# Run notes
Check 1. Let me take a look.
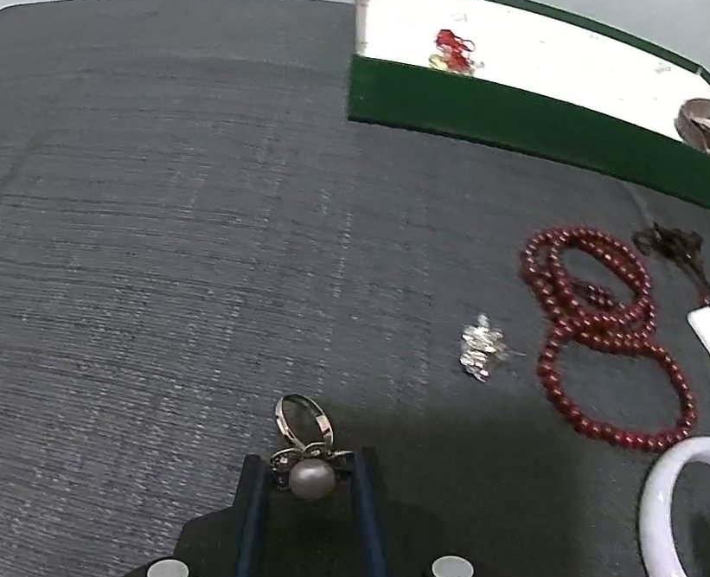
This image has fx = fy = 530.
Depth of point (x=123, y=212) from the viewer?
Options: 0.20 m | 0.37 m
0.20 m
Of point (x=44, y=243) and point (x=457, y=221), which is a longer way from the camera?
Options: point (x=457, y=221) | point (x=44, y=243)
point (x=457, y=221)
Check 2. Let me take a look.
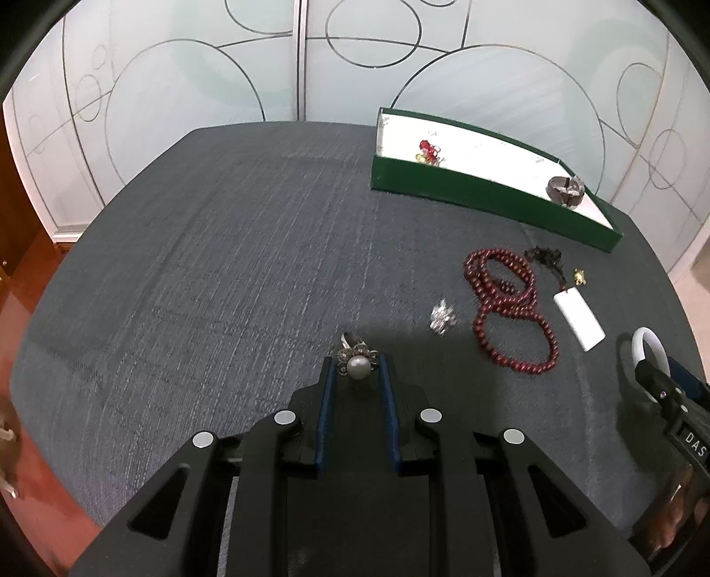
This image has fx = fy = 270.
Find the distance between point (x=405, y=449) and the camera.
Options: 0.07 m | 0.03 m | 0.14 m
0.07 m
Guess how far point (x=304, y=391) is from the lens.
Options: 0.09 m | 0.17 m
0.09 m
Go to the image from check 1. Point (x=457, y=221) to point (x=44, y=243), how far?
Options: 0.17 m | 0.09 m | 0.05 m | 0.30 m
0.17 m
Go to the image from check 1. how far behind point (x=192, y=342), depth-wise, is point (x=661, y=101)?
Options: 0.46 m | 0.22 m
0.22 m
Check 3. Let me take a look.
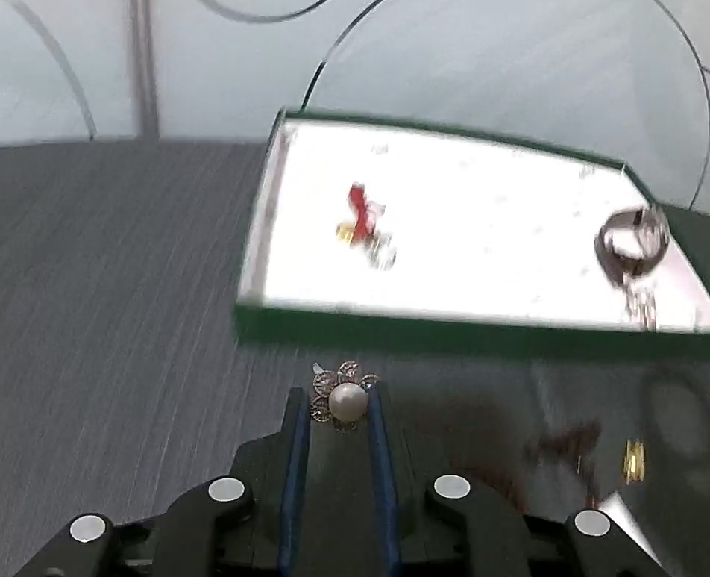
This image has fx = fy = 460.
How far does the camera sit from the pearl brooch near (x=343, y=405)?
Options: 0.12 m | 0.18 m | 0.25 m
0.12 m
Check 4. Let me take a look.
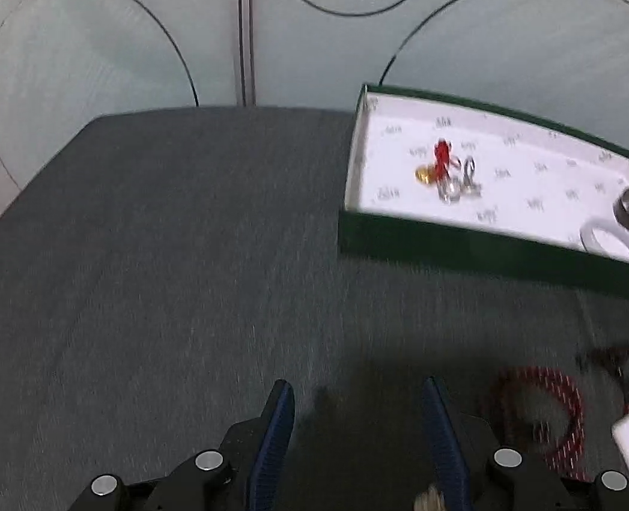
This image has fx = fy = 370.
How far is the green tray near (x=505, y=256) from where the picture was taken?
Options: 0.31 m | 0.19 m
0.19 m
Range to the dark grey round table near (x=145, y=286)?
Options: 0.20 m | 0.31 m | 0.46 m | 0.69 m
0.20 m
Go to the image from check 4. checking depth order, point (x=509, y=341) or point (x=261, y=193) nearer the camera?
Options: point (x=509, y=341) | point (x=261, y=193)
point (x=509, y=341)
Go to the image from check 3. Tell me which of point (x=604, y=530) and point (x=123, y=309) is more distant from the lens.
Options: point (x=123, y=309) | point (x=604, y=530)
point (x=123, y=309)
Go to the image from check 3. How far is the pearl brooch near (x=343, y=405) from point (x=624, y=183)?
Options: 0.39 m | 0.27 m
0.39 m
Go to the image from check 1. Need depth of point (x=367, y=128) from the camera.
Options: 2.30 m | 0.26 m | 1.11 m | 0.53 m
0.26 m
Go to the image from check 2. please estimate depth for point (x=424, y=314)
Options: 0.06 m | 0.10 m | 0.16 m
0.16 m
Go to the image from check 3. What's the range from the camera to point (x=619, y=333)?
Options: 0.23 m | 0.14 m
0.23 m
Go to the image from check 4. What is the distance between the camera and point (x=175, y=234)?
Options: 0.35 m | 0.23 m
0.23 m
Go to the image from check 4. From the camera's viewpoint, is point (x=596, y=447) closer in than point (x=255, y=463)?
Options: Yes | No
No
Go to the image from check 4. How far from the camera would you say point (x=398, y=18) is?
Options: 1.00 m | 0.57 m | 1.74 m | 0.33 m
0.33 m
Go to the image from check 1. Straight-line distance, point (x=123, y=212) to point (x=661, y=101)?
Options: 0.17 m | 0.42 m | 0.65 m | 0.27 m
0.42 m
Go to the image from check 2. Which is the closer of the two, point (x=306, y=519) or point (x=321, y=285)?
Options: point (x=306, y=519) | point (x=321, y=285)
point (x=306, y=519)
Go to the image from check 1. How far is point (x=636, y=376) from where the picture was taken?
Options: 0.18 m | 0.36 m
0.18 m
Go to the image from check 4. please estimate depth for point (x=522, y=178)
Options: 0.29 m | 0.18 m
0.29 m
